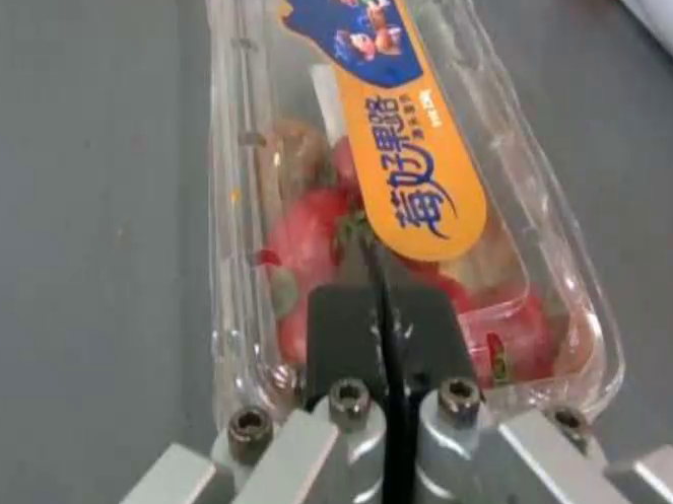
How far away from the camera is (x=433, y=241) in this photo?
0.14 metres

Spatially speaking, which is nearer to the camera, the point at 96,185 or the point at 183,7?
the point at 96,185

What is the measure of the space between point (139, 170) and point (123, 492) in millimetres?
83

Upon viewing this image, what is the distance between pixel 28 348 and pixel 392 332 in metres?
0.10

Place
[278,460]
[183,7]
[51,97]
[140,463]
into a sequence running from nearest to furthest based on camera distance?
[278,460], [140,463], [51,97], [183,7]

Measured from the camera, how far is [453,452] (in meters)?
0.09

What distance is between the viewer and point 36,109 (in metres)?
0.17

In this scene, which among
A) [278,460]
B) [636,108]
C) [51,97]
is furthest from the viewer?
[636,108]

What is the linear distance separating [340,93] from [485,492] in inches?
4.47

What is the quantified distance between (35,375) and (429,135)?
0.13 meters

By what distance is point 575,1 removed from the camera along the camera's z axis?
32.3 cm

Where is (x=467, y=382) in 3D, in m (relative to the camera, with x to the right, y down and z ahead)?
(0.025, 0.019, 0.095)

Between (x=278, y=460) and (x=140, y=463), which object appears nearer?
(x=278, y=460)

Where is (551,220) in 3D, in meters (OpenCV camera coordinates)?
(0.088, -0.010, 0.203)

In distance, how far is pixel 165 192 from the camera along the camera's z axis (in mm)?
164

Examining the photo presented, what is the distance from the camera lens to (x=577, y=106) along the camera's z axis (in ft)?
0.84

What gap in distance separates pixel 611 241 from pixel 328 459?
17.4 centimetres

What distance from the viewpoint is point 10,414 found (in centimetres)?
11.6

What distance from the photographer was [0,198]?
0.481 ft

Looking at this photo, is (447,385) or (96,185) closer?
(447,385)

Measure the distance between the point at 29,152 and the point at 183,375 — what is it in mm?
80

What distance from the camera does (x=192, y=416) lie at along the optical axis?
128 mm

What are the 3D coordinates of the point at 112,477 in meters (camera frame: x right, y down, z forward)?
(-0.054, 0.041, 0.115)
